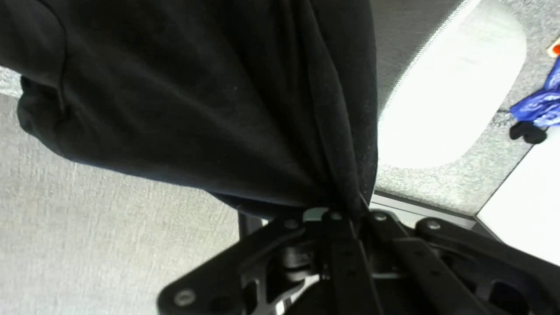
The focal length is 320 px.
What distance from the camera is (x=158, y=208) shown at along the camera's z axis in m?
1.39

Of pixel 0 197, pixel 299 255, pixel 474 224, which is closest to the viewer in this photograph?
pixel 299 255

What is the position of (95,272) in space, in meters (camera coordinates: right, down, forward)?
(-0.879, 0.537, 1.520)

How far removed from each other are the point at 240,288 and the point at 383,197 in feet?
5.35

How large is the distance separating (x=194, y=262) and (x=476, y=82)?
1404mm

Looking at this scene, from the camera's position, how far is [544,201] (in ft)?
4.96

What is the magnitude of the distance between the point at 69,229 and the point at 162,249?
0.39 m

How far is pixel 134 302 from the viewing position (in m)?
1.67

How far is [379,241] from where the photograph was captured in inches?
4.47

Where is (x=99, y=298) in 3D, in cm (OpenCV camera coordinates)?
(-91.1, 69.5, 160.6)

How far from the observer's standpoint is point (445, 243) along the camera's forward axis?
0.368 ft

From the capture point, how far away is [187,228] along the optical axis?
1473mm

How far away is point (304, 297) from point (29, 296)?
1.97 meters

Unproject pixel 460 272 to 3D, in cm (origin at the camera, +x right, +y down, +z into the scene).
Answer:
(6.2, 3.9, 11.1)

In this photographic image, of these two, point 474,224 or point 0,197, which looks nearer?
point 0,197

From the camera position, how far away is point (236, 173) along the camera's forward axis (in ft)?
0.50

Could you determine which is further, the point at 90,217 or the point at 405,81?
the point at 90,217

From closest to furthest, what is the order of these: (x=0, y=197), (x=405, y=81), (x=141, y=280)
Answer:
1. (x=405, y=81)
2. (x=0, y=197)
3. (x=141, y=280)

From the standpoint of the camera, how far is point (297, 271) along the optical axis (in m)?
0.12

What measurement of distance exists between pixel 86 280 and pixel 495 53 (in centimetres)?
183.8

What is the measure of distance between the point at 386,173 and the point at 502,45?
85.5cm

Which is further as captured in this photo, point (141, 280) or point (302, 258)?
point (141, 280)

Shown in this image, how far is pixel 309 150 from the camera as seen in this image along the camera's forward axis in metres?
0.15
